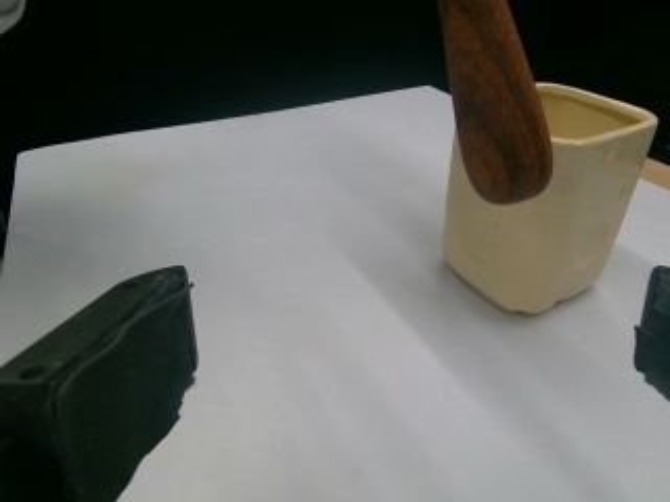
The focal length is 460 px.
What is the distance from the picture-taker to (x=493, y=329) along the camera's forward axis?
9.89 inches

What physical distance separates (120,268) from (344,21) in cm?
61.1

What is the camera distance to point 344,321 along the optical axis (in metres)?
0.263

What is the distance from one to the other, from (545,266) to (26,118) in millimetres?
752

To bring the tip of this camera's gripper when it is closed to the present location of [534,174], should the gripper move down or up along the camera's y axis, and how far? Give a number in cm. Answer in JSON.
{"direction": "up", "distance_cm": 3.4}

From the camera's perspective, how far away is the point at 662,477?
176 mm

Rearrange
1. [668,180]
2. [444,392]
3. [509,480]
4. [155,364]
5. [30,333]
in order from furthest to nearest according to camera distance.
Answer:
1. [668,180]
2. [30,333]
3. [444,392]
4. [509,480]
5. [155,364]

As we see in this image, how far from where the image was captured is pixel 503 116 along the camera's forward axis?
14.9 cm

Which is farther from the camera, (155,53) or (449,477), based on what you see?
(155,53)

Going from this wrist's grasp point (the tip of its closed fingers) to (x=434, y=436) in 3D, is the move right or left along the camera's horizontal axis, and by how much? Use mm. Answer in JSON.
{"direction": "right", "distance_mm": 26}

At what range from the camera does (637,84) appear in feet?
4.473

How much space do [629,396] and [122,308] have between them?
9.08 inches

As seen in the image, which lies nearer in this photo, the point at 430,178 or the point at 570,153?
the point at 570,153

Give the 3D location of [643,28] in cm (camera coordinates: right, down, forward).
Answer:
(93.4, -67.6, 128.7)

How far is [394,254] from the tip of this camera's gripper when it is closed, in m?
0.204

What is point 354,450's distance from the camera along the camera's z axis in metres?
0.197

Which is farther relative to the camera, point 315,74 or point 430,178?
point 315,74

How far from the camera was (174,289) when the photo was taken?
8.3 centimetres

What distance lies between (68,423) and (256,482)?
14.8 cm

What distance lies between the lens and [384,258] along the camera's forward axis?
312 millimetres

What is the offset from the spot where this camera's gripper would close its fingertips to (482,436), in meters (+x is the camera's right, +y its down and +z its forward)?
(0.047, 0.077, 0.087)

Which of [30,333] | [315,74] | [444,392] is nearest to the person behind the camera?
[444,392]

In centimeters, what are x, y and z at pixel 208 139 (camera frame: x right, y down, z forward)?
(-13.1, -11.7, 49.0)

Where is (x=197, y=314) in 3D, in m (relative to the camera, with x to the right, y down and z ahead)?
(-0.079, 0.037, 0.273)

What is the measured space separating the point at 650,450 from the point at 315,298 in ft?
0.612

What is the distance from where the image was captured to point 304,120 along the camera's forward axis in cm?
52.8

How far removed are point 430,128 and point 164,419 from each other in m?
0.478
